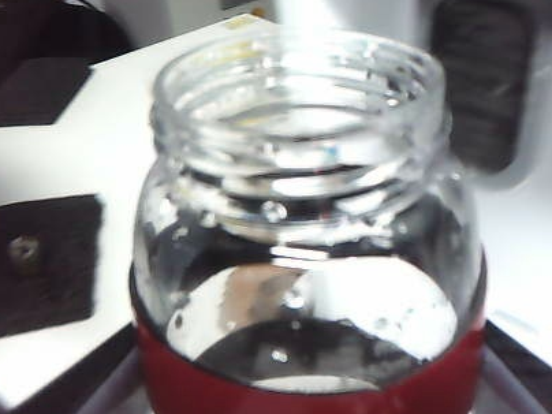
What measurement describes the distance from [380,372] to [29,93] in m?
0.548

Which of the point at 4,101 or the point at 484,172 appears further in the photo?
the point at 4,101

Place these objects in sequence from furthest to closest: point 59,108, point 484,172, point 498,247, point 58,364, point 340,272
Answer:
point 59,108
point 58,364
point 498,247
point 484,172
point 340,272

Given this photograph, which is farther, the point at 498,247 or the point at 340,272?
the point at 498,247

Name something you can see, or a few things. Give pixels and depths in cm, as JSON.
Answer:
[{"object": "gray-black baffle", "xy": [483, 85], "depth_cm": 15.0}]

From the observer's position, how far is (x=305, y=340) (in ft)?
0.248

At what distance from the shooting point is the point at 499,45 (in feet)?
0.469

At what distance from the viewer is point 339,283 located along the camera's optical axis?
2.96 inches

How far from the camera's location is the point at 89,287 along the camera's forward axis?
13.65 inches

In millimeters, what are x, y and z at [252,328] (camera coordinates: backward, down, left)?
(-77, 15, 3)

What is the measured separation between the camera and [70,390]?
78 mm

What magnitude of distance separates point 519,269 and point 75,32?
1.840 metres

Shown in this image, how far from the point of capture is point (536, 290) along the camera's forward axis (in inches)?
9.22

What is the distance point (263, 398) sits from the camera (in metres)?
0.075

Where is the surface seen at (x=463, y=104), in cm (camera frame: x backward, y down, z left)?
(-15.7, -2.6, -4.8)

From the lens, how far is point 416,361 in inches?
3.01

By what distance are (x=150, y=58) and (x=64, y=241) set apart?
0.989 feet
